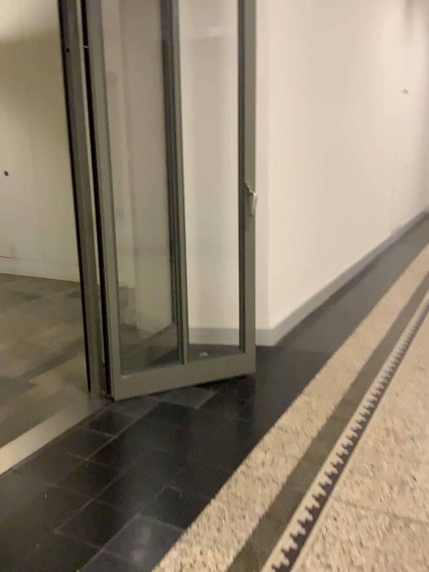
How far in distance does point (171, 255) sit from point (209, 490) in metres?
1.21

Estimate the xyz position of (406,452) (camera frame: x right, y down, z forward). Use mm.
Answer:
(800, 693, 2429)

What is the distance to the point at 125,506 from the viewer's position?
6.86 feet

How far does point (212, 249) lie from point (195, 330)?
1.76 feet

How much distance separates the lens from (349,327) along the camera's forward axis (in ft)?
13.1

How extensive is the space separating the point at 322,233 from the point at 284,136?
109 cm

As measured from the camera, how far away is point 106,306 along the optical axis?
9.67 feet

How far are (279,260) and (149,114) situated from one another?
1.29 m

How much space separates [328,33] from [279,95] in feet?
3.57

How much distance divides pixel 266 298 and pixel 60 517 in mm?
2116

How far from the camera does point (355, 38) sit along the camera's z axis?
16.0 feet

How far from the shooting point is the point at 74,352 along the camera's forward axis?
3.64 m

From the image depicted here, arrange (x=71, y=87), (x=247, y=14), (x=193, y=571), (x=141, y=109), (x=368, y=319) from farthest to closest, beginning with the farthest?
(x=368, y=319) → (x=141, y=109) → (x=247, y=14) → (x=71, y=87) → (x=193, y=571)

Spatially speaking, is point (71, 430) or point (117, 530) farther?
point (71, 430)

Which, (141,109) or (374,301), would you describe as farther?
(374,301)

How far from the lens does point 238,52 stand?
308cm

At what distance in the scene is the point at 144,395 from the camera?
2.95 m

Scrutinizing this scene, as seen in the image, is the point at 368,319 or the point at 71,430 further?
the point at 368,319

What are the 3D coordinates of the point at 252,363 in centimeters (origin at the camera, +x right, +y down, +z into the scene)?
(21, 43, 324)

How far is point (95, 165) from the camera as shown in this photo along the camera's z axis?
8.89ft

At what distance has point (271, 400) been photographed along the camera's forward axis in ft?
9.55

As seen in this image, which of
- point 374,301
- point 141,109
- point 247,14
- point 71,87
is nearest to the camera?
point 71,87

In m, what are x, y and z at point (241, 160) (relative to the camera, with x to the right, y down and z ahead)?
(0.14, -0.65, 2.97)
